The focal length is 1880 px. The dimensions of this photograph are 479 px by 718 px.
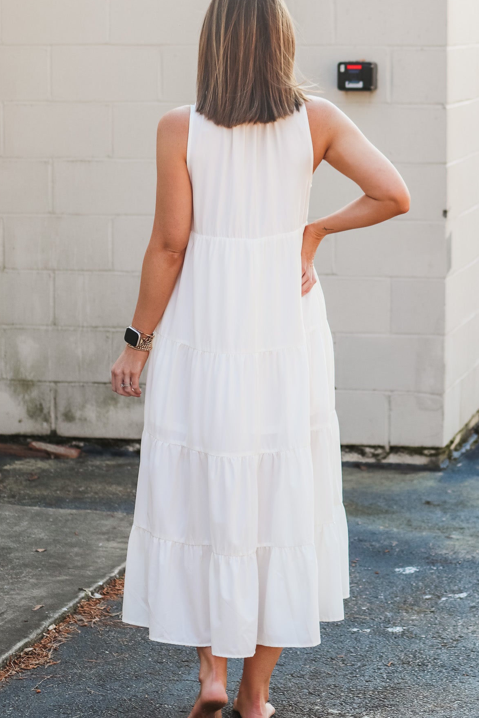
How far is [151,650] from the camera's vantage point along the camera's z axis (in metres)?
5.88

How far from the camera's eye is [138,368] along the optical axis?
16.2ft

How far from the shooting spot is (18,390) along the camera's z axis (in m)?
10.0

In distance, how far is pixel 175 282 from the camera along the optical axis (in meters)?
4.81

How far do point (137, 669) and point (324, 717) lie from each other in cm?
75

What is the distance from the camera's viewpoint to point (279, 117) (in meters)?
4.49

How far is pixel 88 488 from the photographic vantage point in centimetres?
891

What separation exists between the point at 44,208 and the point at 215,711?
519 centimetres

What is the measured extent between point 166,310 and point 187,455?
40 centimetres

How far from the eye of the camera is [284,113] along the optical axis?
4.49 meters

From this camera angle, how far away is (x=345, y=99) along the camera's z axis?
922 centimetres

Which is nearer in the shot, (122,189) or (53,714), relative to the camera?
(53,714)

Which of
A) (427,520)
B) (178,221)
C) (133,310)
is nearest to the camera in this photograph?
(178,221)

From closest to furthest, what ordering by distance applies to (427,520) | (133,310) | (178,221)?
(178,221), (427,520), (133,310)

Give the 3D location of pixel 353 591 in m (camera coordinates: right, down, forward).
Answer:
(0.41, 0.85, 6.82)

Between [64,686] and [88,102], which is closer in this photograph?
[64,686]

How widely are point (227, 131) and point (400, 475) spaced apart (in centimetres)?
512

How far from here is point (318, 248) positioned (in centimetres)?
942

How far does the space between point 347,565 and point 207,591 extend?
0.52 m

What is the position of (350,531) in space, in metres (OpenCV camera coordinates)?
(0.47, 0.73, 7.93)

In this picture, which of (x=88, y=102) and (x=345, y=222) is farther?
(x=88, y=102)

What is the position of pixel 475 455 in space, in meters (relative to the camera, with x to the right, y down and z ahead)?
(1.26, 0.52, 10.02)

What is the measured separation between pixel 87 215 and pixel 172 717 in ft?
16.1
